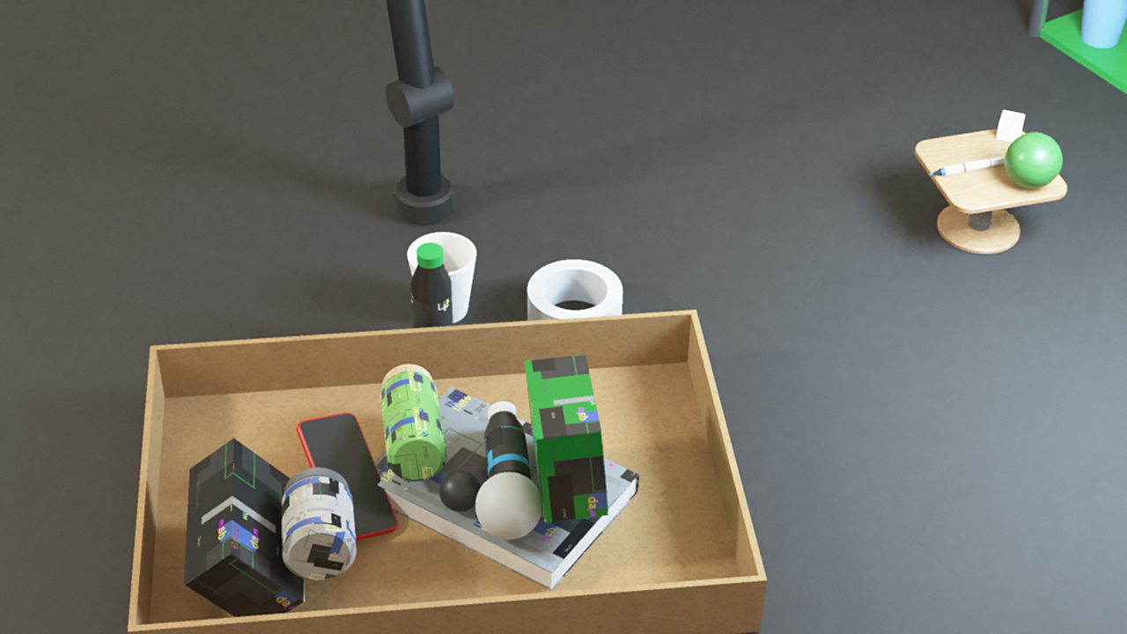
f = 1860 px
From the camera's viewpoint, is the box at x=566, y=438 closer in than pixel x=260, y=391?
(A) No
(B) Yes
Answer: (B) Yes
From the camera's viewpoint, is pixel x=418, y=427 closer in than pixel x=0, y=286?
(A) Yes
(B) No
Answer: (A) Yes
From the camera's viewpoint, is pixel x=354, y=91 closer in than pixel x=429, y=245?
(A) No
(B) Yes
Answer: (A) No
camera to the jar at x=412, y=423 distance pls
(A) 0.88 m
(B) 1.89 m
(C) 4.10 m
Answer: (B) 1.89 m
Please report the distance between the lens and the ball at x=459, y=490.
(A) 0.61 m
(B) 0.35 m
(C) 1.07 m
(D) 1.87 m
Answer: (D) 1.87 m
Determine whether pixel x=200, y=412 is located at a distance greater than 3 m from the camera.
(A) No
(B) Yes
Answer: (A) No
